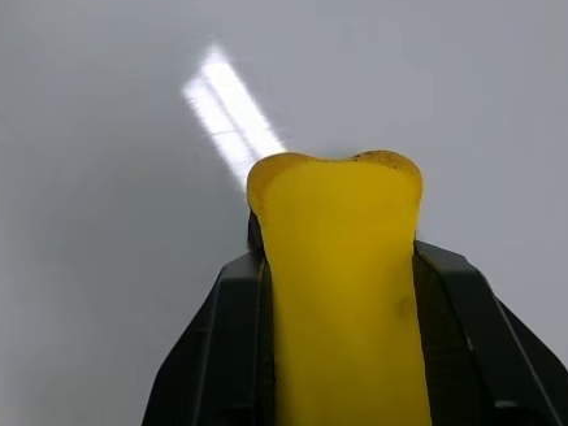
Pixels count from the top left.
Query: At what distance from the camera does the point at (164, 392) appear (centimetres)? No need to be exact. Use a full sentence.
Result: The estimated depth of the point at (164, 392) from the camera is 6 centimetres.
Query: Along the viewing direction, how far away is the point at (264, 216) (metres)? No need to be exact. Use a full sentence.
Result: From the viewpoint of this photo, the point at (264, 216) is 0.10 metres away.
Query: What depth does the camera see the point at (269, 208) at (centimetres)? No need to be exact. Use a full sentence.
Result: The point at (269, 208) has a depth from the camera of 10 centimetres.
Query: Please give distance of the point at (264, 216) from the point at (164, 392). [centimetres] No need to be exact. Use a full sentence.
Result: As the crow flies, the point at (264, 216) to the point at (164, 392) is 4 centimetres.
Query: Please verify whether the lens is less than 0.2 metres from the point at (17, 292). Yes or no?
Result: yes
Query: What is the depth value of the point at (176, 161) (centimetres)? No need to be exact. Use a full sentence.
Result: From the lens, the point at (176, 161) is about 13 centimetres away.
